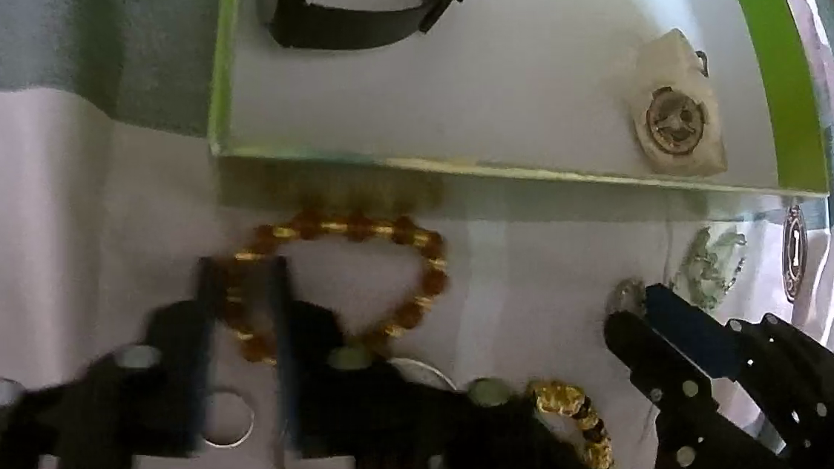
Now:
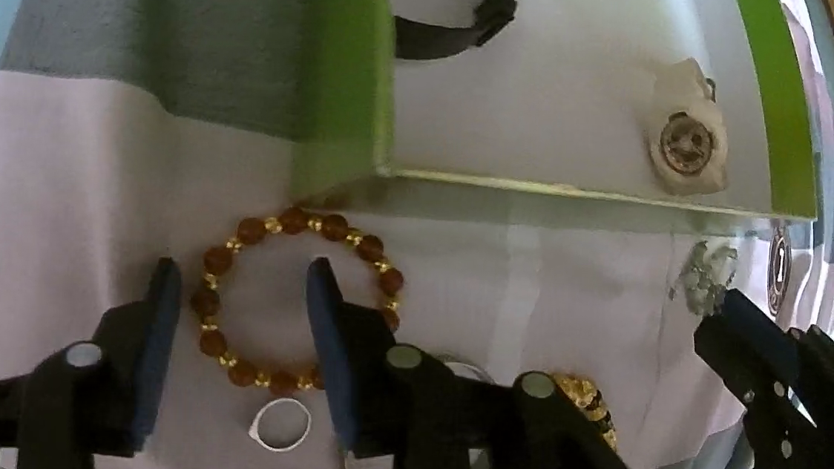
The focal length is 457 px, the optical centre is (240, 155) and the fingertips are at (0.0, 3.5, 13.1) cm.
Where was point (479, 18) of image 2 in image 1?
[424, 2]
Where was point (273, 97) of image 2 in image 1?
[202, 97]
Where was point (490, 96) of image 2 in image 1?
[445, 81]
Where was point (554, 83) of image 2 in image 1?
[520, 64]
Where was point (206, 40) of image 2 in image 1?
[142, 45]
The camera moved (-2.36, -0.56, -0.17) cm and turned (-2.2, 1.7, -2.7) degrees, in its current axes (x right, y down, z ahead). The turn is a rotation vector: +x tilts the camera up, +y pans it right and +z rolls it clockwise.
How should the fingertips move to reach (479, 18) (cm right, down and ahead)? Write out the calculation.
Match in image 1: (424, 2)
Lens distortion: too large to triangulate
Depth ≈ 13.9 cm
Right of the camera ≈ 8.3 cm
Down from the camera ≈ -4.8 cm
Offset = (right, down, depth) - fingertips = (8.3, -4.8, 13.9) - (0.0, 3.5, 13.1) = (8.3, -8.3, 0.8) cm
Between the fingers? no
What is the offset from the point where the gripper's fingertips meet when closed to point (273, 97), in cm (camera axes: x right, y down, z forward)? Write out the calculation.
Match in image 1: (202, 97)
Lens distortion: small
With the camera's turn undone = (202, 97) rotated by (2.2, -1.7, 2.7) degrees = (191, 77)
Disparity in x = 191 - 273 = -82 px
Pixels from centre = 191 - 240 = -49 px
Depth = (focal length * move right - pixels from centre * move ahead) / disparity = (457 * (-2.36) - (-49) * (-0.17)) / (-82) = (-1078.52 - 8.33) / (-82) = -1086.85 / (-82) = 13.3 cm
Right of the camera = (x - centre x) * depth / focal length = (273 - 240) * 13.3 / 457 = 1.0 cm
Down from the camera = (y - centre y) * depth / focal length = (97 - 155) * 13.3 / 457 = -1.7 cm
Offset = (right, down, depth) - fingertips = (1.0, -1.7, 13.3) - (0.0, 3.5, 13.1) = (1.0, -5.2, 0.2) cm
Between the fingers? no
